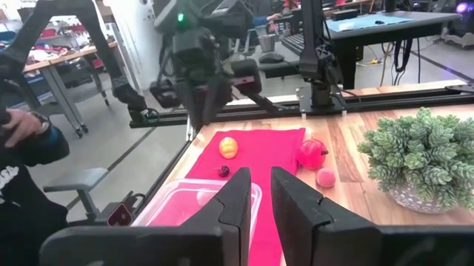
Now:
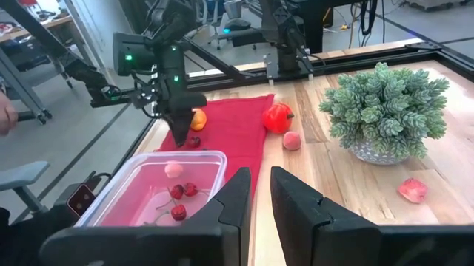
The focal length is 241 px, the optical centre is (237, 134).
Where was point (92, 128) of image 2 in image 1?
[123, 144]
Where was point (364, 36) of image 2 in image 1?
[398, 73]
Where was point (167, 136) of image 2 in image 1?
[198, 162]
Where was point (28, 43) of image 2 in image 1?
[77, 63]
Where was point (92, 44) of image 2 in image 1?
[131, 67]
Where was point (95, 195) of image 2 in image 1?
[131, 215]
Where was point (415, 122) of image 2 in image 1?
[466, 173]
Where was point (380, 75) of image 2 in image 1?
[424, 121]
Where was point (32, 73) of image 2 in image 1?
[77, 90]
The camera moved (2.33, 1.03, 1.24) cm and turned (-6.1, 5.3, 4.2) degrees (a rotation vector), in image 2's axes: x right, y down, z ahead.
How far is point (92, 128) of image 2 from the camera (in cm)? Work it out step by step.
Match in image 1: (123, 144)
Lens distortion: small
With the camera's turn undone = (123, 144) rotated by (6.1, -5.3, -4.2) degrees = (95, 128)
Disparity in x = 95 − 92 = 3 px, too small to triangulate
Depth by eye ≈ 254.5 cm
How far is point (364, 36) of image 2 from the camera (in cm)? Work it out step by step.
Match in image 1: (398, 73)
Lens distortion: small
With the camera's turn undone = (398, 73) rotated by (6.1, -5.3, -4.2) degrees = (367, 38)
Disparity in x = 367 − 364 = 3 px, too small to triangulate
Depth by eye ≈ 139.2 cm
